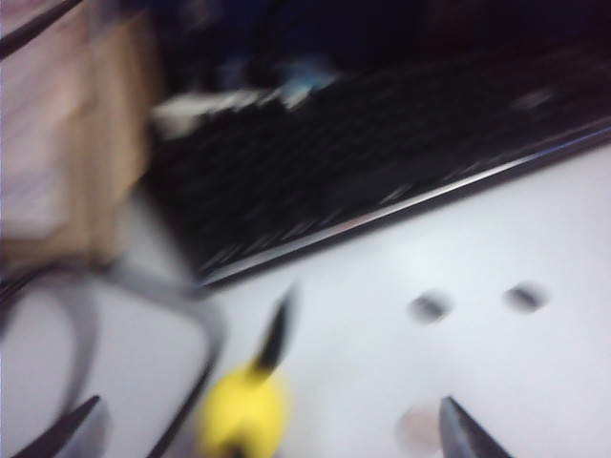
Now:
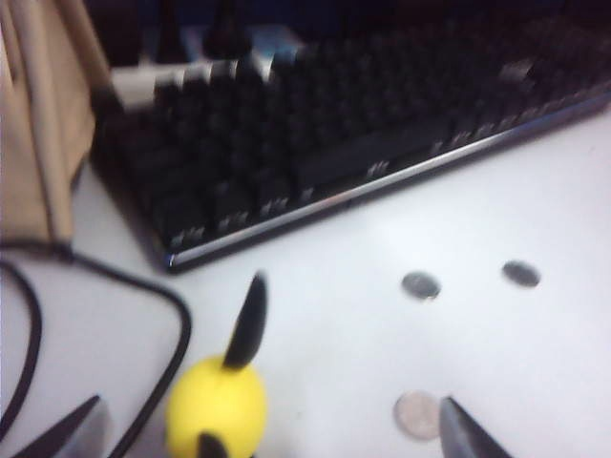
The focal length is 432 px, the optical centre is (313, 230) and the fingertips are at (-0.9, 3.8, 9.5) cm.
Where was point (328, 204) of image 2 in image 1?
[346, 228]
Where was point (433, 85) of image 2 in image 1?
[446, 117]
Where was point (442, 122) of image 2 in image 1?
[453, 153]
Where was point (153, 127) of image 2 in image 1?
[193, 158]
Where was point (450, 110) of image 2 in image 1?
[460, 141]
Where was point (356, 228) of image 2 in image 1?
[372, 251]
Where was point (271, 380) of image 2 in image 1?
[292, 390]
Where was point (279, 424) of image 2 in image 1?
[298, 431]
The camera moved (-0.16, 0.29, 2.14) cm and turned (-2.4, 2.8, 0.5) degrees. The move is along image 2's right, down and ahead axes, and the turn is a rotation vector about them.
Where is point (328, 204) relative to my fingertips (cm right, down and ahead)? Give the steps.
In image 1: (346, 228)
Lens distortion: small
Corrected for the turn = (346, 228) rotated by (2.4, -2.8, -0.5) degrees = (325, 210)
Disparity in y = 210 - 204 = 6 px, too small to triangulate
Estimated depth ≈ 23.7 cm
Right of the camera = (x - centre x) · depth / focal length = (328 - 313) · 23.7 / 432 = 0.8 cm
Down from the camera = (y - centre y) · depth / focal length = (204 - 230) · 23.7 / 432 = -1.4 cm
From the fingertips = (right, down, depth) - fingertips = (0.8, -1.4, 23.7) - (-0.9, 3.8, 9.5) = (1.7, -5.2, 14.2) cm
Between the fingers? no
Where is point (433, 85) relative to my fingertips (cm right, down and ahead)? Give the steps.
In image 1: (446, 117)
Lens distortion: small
Corrected for the turn = (446, 117) rotated by (2.4, -2.8, -0.5) degrees = (424, 98)
Disparity in y = 98 - 85 = 13 px
Pixels from centre = 98 - 230 = -132 px
Depth = (focal length · move down - pixels from centre · move ahead) / disparity = (432 · 0.29 - (-132) · 2.14) / 13 = (125.28 - (-282.48)) / 13 = 407.76 / 13 = 31.4 cm
Right of the camera = (x - centre x) · depth / focal length = (433 - 313) · 31.4 / 432 = 8.7 cm
Down from the camera = (y - centre y) · depth / focal length = (85 - 230) · 31.4 / 432 = -10.5 cm
From the fingertips = (right, down, depth) - fingertips = (8.7, -10.5, 31.4) - (-0.9, 3.8, 9.5) = (9.6, -14.3, 21.9) cm
Between the fingers? no
